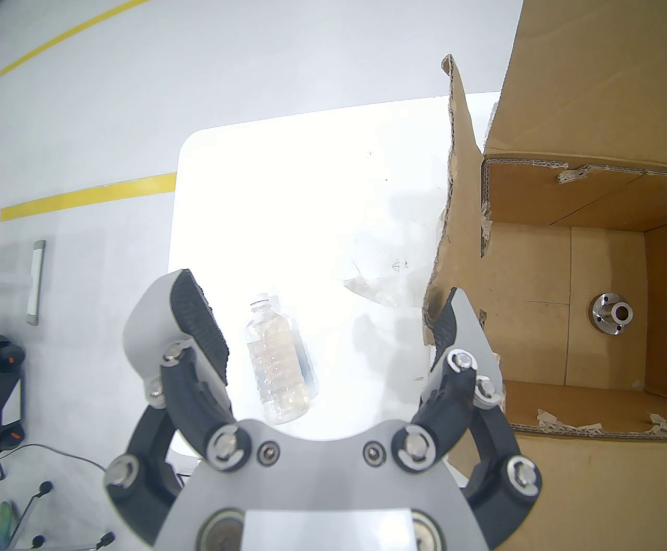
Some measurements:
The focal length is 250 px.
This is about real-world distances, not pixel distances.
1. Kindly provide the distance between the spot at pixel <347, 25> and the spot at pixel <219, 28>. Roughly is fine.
~72 centimeters
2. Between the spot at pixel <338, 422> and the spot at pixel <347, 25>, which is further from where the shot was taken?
The spot at pixel <347, 25>
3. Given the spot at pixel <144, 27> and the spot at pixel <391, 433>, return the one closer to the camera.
The spot at pixel <391, 433>
